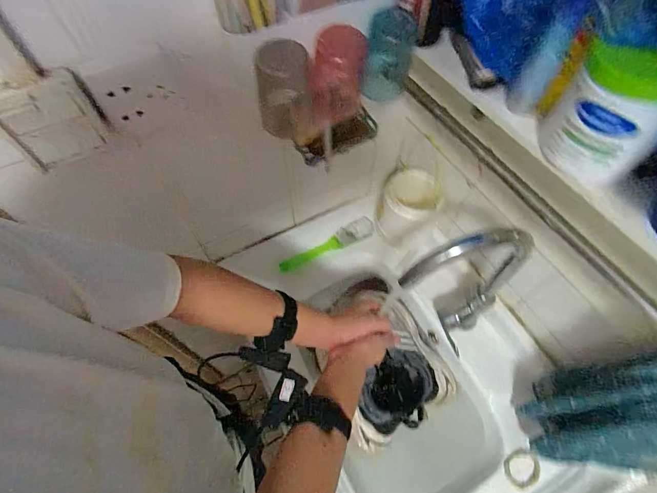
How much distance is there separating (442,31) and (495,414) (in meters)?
0.643

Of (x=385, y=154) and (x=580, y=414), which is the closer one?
(x=580, y=414)

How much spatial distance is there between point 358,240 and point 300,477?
20.66 inches

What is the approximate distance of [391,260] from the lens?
81.3 centimetres

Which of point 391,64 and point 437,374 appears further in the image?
point 437,374

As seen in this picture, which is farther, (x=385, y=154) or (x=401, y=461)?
(x=385, y=154)

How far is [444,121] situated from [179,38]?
0.364 m

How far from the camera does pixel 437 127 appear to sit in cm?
64.7

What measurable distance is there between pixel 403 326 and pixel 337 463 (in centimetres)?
40.7

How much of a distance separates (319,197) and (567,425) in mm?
594

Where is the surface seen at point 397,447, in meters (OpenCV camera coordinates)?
(0.134, 0.390, 0.695)

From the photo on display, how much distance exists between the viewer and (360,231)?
82.6 cm

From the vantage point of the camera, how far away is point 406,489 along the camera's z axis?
24.87 inches

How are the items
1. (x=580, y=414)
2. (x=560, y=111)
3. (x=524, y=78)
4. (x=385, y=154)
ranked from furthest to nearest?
(x=385, y=154)
(x=580, y=414)
(x=524, y=78)
(x=560, y=111)

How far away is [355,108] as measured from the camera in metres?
0.462

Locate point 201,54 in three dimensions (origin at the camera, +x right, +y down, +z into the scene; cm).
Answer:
(-13.7, -20.7, 38.6)

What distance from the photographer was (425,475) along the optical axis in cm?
64.5

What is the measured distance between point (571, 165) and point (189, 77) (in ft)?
1.360

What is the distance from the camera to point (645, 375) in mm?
380

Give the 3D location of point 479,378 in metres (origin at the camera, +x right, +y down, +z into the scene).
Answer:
(0.299, 0.263, 0.708)

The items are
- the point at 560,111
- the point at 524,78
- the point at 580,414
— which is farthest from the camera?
the point at 580,414

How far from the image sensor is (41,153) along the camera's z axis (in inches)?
14.98

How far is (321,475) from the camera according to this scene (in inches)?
15.06
